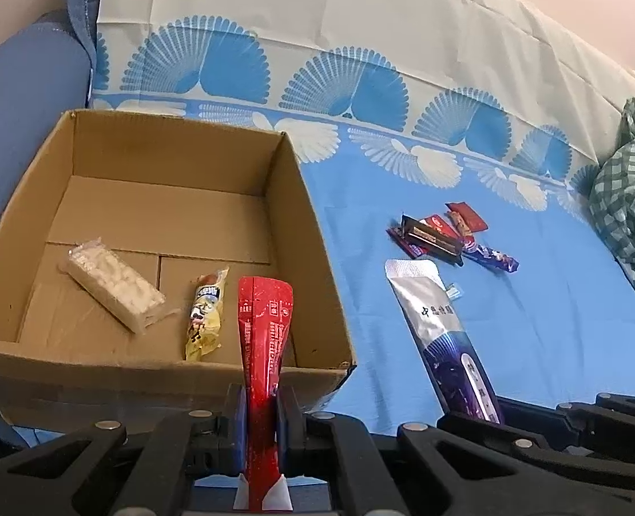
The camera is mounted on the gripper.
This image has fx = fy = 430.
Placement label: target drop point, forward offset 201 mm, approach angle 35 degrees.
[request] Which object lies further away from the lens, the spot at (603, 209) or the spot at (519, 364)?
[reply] The spot at (603, 209)
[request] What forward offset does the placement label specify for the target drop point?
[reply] 201 mm
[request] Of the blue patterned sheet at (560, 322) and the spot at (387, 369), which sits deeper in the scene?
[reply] The blue patterned sheet at (560, 322)
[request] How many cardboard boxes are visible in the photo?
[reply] One cardboard box
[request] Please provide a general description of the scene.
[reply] An open cardboard container rests on blue and white fabric decorated with shell-like shapes, with some packaged items inside it. Black gripper parts extend along the bottom of the view, and a red packet is positioned between two of them. More wrapped items lie on the fabric to the right.
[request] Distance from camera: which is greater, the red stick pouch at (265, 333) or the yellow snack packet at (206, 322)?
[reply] The yellow snack packet
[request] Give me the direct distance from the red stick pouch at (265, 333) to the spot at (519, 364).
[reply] ~51.2 centimeters
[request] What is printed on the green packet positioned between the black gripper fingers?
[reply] The packet between the gripper fingers is red rather than green, and it bears white printed characters.
